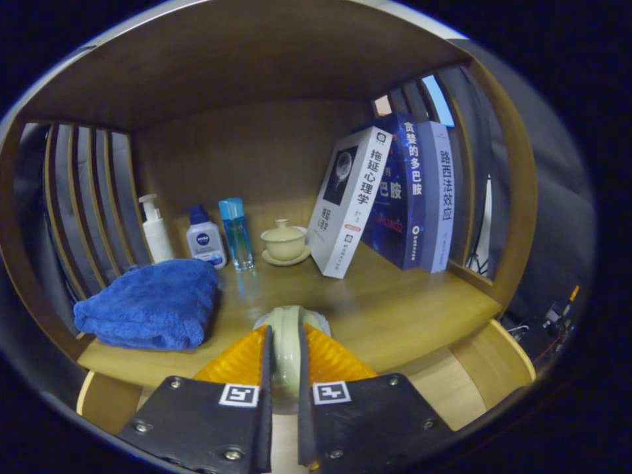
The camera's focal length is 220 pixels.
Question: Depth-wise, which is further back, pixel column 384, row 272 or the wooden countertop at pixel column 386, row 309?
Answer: Pixel column 384, row 272

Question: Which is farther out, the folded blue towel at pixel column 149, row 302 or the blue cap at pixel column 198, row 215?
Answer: The blue cap

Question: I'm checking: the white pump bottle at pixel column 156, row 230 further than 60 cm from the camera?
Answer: Nope

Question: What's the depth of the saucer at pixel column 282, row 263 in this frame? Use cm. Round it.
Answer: 35 cm

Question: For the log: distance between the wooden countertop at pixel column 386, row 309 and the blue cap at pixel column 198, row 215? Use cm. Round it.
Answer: 33 cm

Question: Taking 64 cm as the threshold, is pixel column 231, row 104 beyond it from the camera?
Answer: Nope

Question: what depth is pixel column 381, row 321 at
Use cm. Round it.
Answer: 21 cm

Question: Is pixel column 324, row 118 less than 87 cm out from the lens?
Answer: Yep

